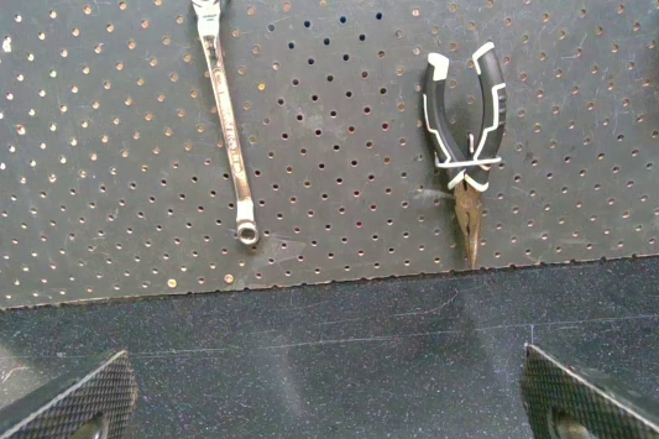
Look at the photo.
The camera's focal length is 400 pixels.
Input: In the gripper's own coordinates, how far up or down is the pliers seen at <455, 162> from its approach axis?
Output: Down 2.2 centimetres.
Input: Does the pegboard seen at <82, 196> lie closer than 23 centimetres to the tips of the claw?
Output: No.
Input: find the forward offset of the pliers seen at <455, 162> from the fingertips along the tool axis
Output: 23.5 centimetres.
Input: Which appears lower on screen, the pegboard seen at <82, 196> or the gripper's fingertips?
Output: The gripper's fingertips.
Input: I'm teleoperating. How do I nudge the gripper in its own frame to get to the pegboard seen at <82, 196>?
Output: Left 21.1 centimetres; down 5.4 centimetres; forward 22.5 centimetres.
